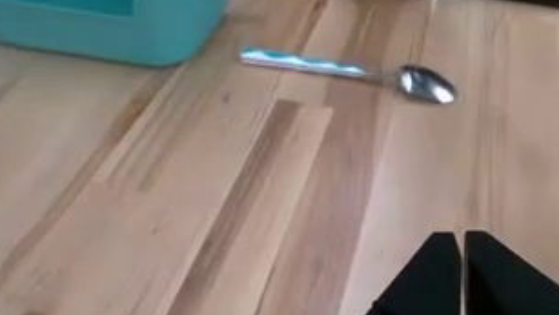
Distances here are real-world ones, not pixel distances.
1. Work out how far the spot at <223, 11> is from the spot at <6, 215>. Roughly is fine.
approx 26 cm
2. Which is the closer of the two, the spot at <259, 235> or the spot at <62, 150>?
That's the spot at <259, 235>.
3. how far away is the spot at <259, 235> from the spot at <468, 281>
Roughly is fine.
Somewhere around 29 cm.
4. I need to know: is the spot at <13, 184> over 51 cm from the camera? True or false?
False
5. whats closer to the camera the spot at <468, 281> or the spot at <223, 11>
Pretty sure it's the spot at <468, 281>.
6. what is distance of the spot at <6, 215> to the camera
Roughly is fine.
Depth: 39 cm.
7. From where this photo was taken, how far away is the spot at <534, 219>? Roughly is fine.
Depth: 36 cm.
